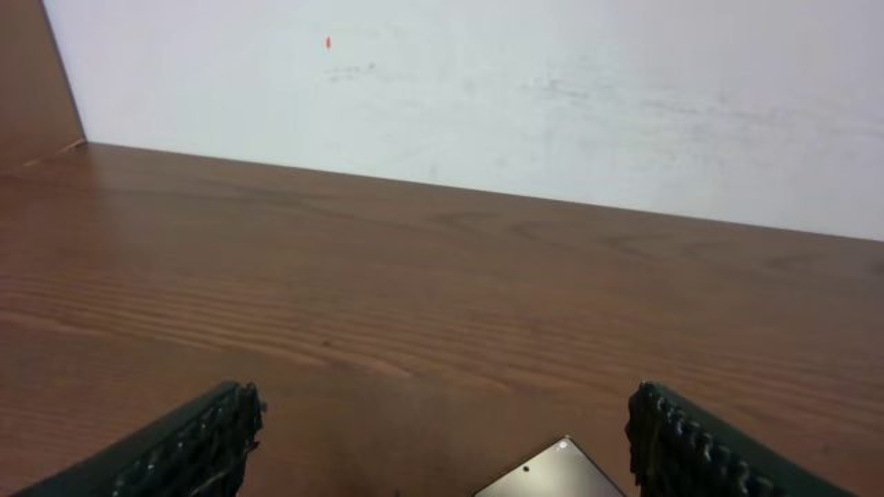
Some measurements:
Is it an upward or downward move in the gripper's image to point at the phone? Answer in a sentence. For the fingers to point right at the phone, the wrist-cam view says move down.
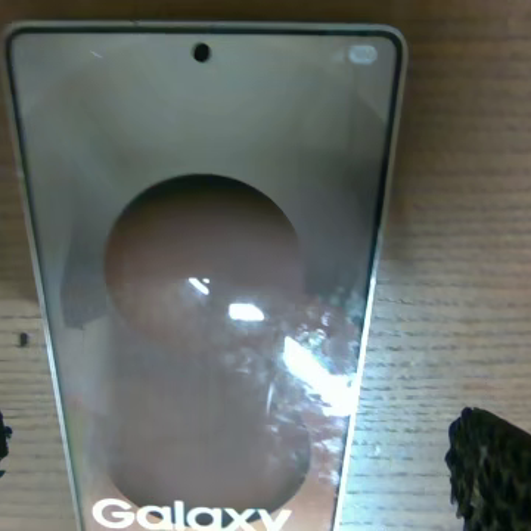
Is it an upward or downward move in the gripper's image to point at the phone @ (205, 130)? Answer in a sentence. For the fingers to point right at the phone, the wrist-cam view says move up.
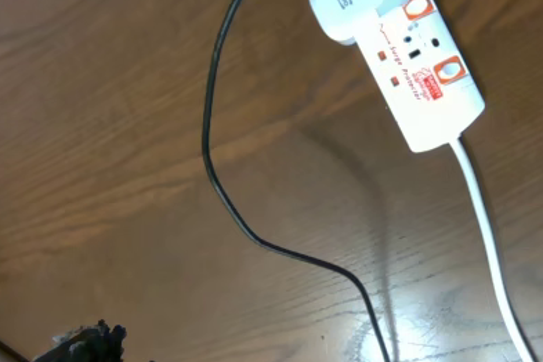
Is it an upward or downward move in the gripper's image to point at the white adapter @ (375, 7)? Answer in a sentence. For the fingers to point right at the white adapter @ (375, 7), the wrist-cam view says move up.
